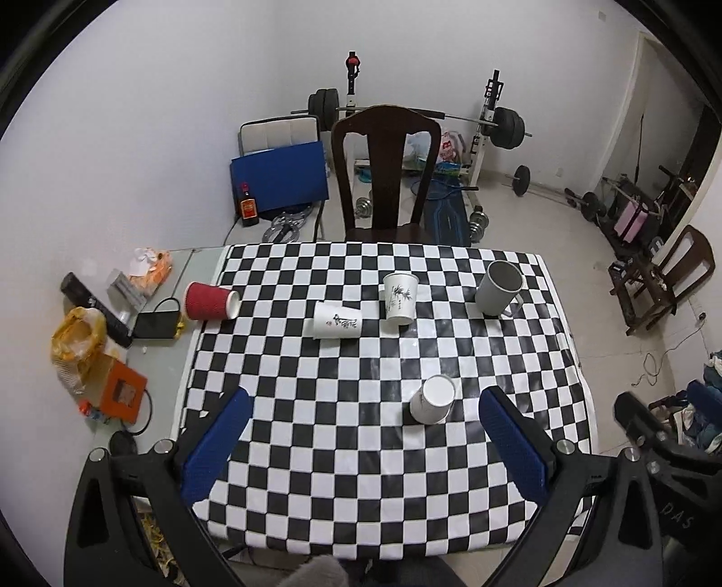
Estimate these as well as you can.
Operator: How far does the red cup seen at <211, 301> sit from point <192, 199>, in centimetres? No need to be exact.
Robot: 59 centimetres
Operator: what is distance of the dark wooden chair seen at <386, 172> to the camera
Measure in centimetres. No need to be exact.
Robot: 100 centimetres
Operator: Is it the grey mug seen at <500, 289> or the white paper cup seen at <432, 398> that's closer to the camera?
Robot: the white paper cup
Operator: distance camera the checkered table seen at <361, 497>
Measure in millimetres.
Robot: 377 millimetres
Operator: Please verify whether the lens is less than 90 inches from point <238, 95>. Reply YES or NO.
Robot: YES
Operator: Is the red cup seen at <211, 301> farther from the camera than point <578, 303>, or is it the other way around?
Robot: point <578, 303>
